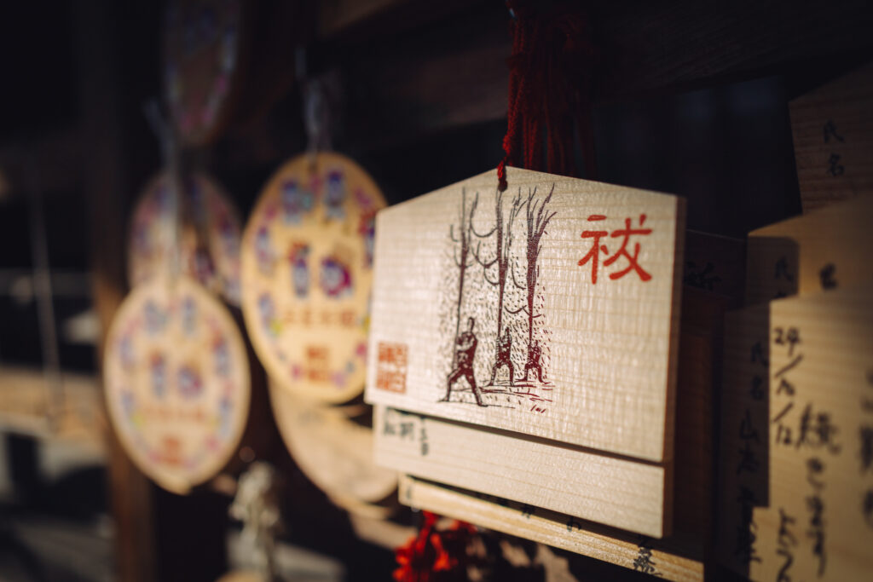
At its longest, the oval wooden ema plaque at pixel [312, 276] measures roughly 5.1 in.
